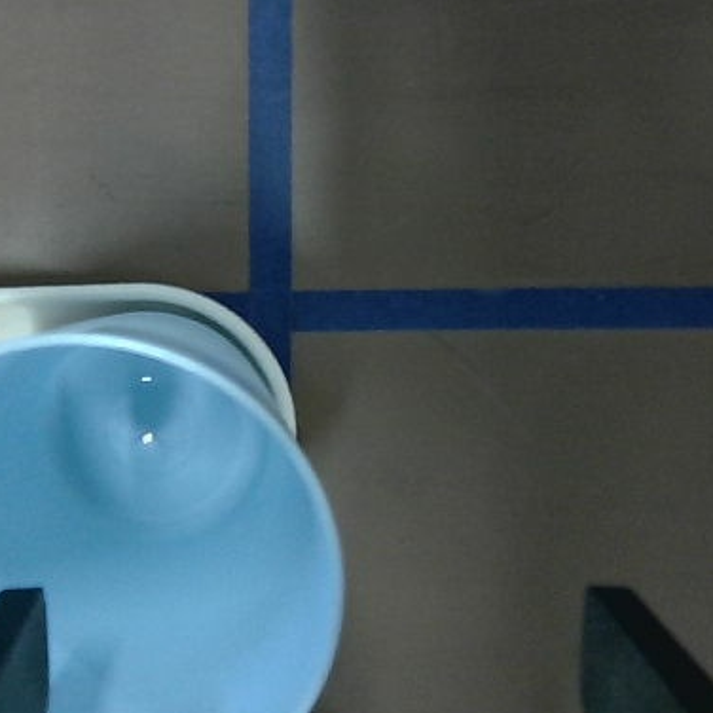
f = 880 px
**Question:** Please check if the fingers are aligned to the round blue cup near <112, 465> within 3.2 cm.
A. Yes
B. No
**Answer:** B

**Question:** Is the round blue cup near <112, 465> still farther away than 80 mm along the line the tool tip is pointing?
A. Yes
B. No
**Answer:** B

